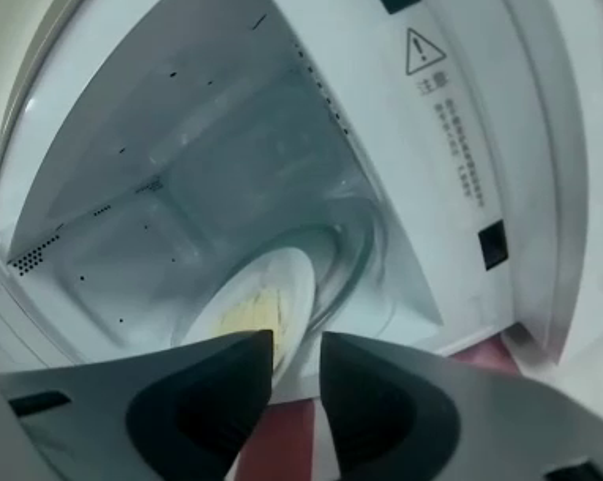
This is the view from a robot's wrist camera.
Pixel column 363, row 51 is at a depth of 5.2 cm.
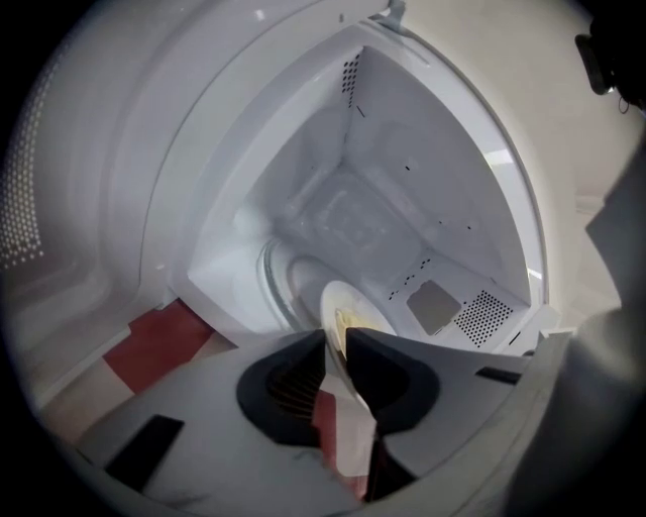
Pixel column 374, row 171 is at a depth of 23.1 cm.
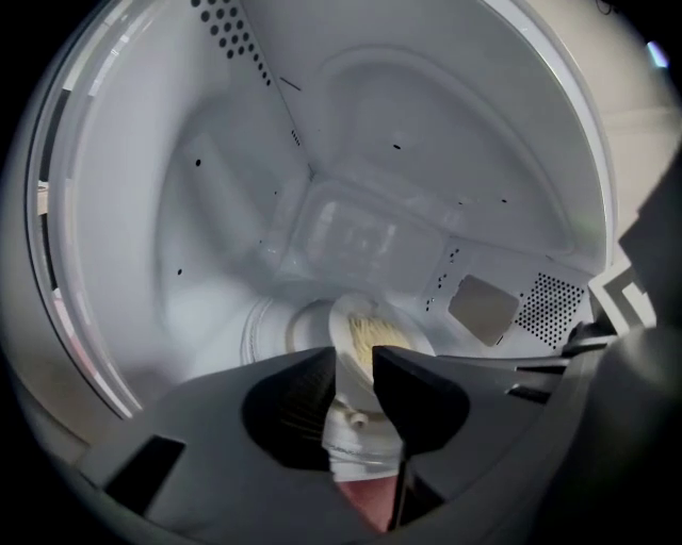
Pixel column 350, row 149 is at a depth of 14.2 cm.
